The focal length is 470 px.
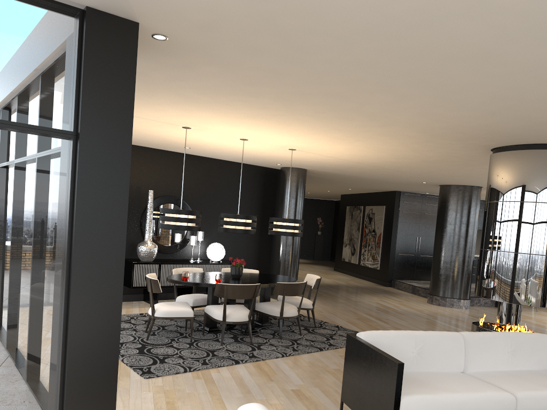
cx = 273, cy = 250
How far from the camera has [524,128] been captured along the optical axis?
4644 millimetres

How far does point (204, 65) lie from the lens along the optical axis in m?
3.48

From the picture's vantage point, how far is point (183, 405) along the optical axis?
4.02 meters

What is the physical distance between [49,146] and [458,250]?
9.47 metres

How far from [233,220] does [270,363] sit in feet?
6.93

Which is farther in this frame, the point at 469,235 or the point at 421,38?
the point at 469,235

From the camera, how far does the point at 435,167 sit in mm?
7911

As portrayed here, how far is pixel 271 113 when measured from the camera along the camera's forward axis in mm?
4908

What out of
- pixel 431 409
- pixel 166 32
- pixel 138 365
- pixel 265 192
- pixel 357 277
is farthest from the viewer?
pixel 357 277

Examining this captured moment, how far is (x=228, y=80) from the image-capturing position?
12.6 ft

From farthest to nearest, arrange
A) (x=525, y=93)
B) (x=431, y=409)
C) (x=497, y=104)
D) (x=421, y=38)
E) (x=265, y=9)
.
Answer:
1. (x=497, y=104)
2. (x=525, y=93)
3. (x=431, y=409)
4. (x=421, y=38)
5. (x=265, y=9)

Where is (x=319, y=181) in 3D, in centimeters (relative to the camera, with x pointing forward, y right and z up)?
(1240, 121, 180)

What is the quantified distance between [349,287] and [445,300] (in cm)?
276

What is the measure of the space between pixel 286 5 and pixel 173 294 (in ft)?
23.1

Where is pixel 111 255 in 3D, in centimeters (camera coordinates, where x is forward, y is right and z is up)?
(282, -97, -3)

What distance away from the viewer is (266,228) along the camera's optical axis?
33.1 feet

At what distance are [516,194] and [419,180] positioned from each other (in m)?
4.80

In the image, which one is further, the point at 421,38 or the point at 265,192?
the point at 265,192

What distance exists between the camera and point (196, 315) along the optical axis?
298 inches

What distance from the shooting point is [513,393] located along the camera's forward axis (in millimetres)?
3522

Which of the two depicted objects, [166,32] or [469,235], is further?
[469,235]

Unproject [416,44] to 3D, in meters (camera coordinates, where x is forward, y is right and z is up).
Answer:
(2.78, 0.84, 1.21)

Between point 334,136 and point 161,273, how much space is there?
3870 millimetres
